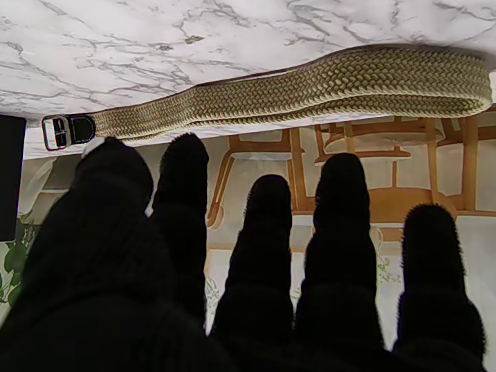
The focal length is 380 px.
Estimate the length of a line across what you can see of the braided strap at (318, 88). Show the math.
Actual span ≈ 28.3 cm
Edge pixels: (153, 100), (489, 76)
Apparent span = √((489 - 153)² + (100 - 76)²) = 337 px
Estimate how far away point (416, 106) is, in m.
0.301
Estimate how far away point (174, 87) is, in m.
0.340
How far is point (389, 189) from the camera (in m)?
0.618
